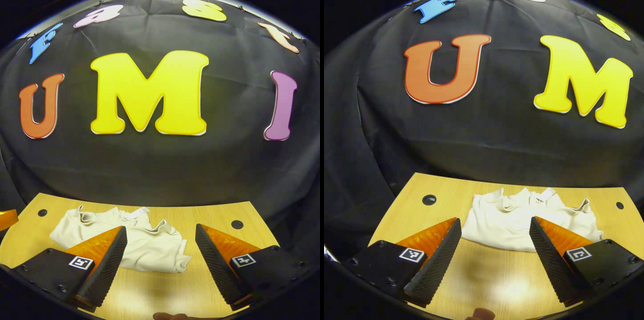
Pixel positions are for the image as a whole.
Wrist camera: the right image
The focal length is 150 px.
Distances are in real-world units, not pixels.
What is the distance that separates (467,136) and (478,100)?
13.5 cm

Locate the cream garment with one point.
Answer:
(525,218)

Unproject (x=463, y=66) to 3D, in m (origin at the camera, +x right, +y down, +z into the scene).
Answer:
(-0.065, -0.294, 0.312)

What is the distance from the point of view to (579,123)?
0.365m

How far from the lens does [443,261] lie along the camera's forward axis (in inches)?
3.28

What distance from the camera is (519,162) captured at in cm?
47.7

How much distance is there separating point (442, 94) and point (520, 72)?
0.231 m

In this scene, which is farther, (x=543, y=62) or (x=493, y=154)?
(x=493, y=154)

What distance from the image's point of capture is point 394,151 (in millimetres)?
505

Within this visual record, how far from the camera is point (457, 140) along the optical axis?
1.481 feet

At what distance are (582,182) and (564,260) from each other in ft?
1.848

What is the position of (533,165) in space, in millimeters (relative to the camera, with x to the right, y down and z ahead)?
(174, 22, 478)

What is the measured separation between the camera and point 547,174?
490 mm

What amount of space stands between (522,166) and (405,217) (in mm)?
465

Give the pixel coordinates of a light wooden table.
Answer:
(498, 275)

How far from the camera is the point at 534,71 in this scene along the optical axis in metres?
0.297

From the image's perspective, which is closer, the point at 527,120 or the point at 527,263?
the point at 527,263

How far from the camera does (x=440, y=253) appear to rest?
3.29 inches

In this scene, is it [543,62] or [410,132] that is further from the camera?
[410,132]
